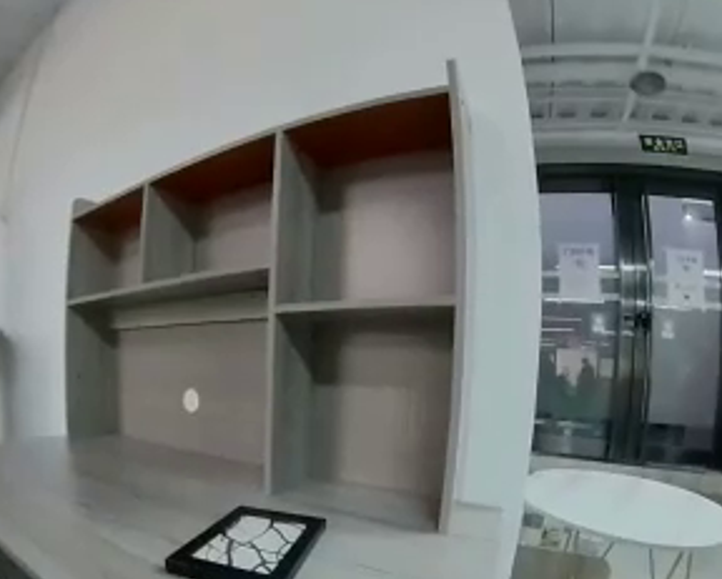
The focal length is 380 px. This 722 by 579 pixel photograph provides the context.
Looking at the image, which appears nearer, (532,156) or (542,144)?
(532,156)

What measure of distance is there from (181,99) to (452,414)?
995mm

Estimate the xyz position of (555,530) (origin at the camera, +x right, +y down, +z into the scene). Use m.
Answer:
(0.424, 0.462, 0.641)

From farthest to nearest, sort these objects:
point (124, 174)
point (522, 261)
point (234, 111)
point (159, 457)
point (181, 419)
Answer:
1. point (124, 174)
2. point (234, 111)
3. point (181, 419)
4. point (159, 457)
5. point (522, 261)

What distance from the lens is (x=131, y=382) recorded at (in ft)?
2.68

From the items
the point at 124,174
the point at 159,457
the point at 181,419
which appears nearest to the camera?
the point at 159,457

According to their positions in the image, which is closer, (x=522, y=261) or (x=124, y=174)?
(x=522, y=261)

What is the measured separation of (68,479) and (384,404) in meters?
0.54

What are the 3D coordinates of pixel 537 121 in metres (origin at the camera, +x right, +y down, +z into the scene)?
(1.391, -1.381, 3.015)

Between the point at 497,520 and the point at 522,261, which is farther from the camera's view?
the point at 522,261

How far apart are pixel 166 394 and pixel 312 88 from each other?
720 mm

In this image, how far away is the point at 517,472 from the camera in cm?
48.6

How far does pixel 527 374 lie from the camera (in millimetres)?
516

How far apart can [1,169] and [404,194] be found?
2.14 metres

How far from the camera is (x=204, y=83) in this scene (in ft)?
2.96

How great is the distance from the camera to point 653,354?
269.5 centimetres

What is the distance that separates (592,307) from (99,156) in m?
3.31

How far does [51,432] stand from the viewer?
3.134 ft

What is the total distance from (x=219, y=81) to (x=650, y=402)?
340.9 centimetres

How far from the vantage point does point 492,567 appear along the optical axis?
299 mm

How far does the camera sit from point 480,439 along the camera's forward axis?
0.52 m

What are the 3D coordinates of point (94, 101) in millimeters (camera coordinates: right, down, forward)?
(-875, -718, 1146)

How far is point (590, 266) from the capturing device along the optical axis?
3027 mm
